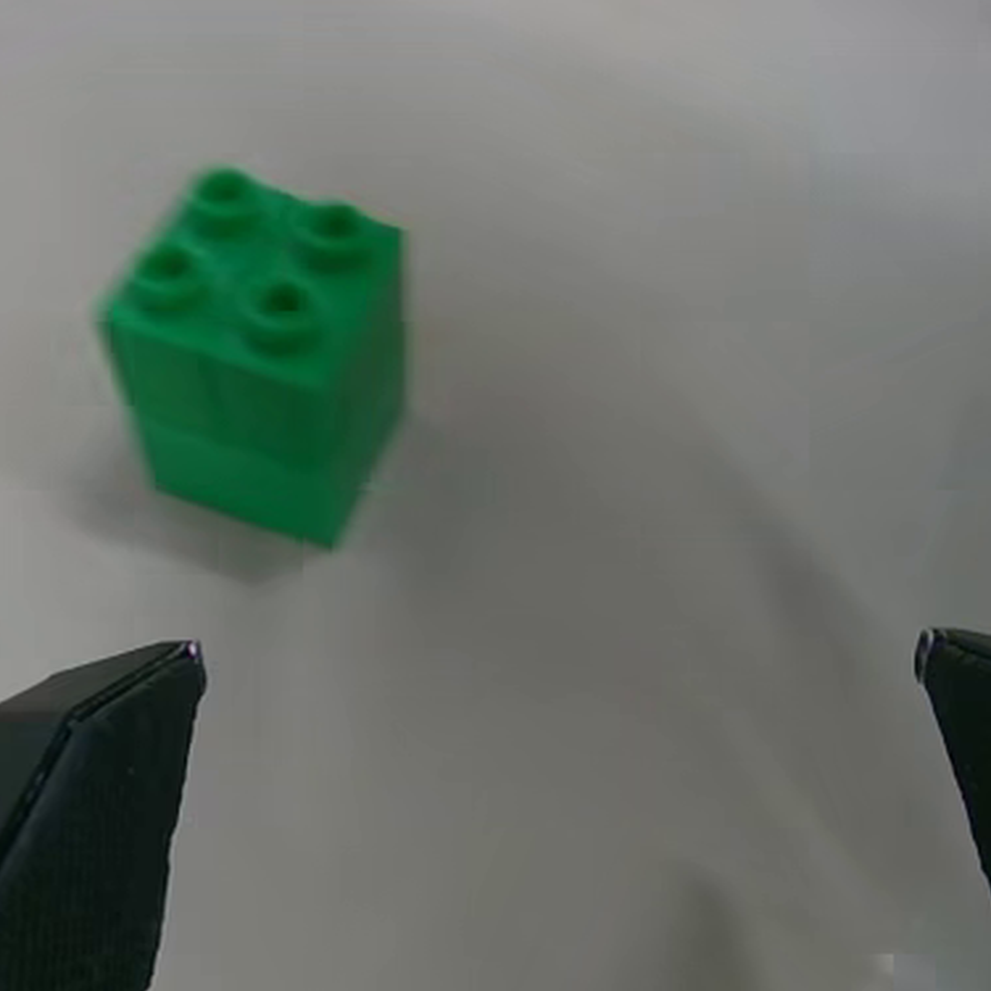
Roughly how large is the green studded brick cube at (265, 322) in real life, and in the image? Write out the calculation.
Real size ≈ 4.9 cm
Edges: (199, 503), (309, 204)
Size in the image = √((309 - 199)² + (503 - 204)²) = 319 px
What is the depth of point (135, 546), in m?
0.166
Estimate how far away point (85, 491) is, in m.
0.170
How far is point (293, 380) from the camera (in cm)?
13.3
